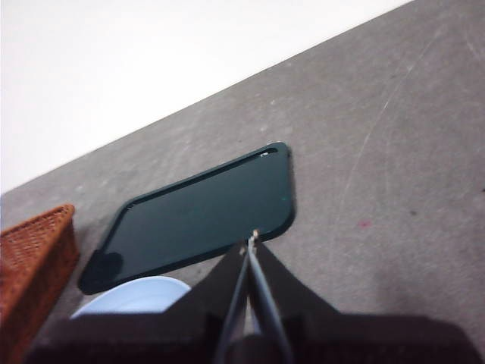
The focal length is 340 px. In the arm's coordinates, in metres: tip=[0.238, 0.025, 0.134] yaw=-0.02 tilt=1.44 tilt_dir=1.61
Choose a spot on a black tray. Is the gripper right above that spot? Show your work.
Black tray: pixel (201, 216)
Going straight down, the gripper lands: below the picture
Offset right in the picture ~ -0.107 m
Offset up in the picture ~ 0.227 m
Picture right, in the arm's axes = (cos(yaw), sin(yaw)) = (cos(-0.02), sin(-0.02)) = (1.000, -0.020)
Picture up, in the arm's axes = (-sin(yaw), cos(yaw)) = (0.020, 1.000)
Move = offset right * picture right + offset up * picture up = -0.107 * (1.000, -0.020) + 0.227 * (0.020, 1.000) = (-0.102, 0.229) m
Target = tip + move = (0.238, 0.025) + (-0.102, 0.229) = (0.136, 0.254) m
Distance to move = sqrt((-0.102)**2 + 0.229**2) = 0.251 m
Lined up (within 0.02 m)? 0.251 >= 0.02, so no
